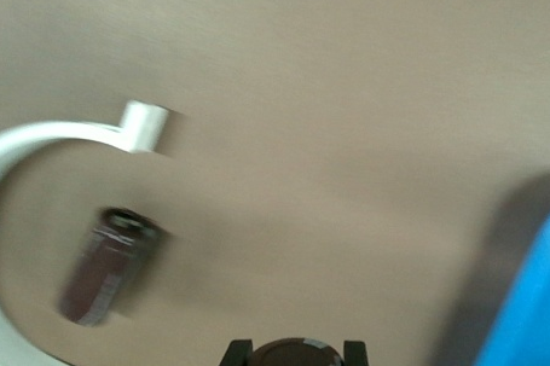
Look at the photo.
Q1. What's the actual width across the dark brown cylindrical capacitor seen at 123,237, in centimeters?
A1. 2.6

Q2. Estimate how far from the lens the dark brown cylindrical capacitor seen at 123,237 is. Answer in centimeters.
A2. 24.1

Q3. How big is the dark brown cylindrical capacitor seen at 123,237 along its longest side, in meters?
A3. 0.066

